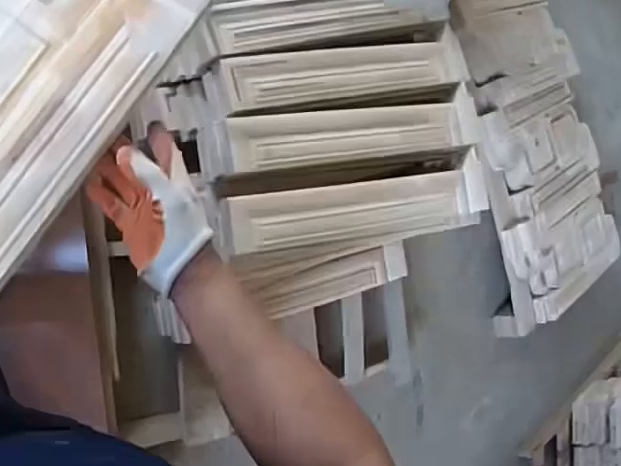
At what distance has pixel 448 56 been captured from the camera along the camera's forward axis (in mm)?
1223

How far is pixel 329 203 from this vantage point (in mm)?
993

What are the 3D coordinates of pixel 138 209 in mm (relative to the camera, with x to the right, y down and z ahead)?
(-161, -22, 525)

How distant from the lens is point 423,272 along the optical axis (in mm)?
1920

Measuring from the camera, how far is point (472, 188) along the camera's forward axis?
1203mm

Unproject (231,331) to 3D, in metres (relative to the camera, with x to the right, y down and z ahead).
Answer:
(-0.062, 0.081, 0.470)

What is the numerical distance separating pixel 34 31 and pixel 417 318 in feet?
5.246

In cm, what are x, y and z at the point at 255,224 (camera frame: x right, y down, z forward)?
(-8.8, -1.5, 92.8)

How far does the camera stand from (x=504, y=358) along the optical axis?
6.239 feet

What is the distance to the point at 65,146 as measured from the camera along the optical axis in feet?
1.605

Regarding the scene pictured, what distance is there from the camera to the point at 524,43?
192.7cm

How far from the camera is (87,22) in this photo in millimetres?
497

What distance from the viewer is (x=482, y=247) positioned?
6.477 feet
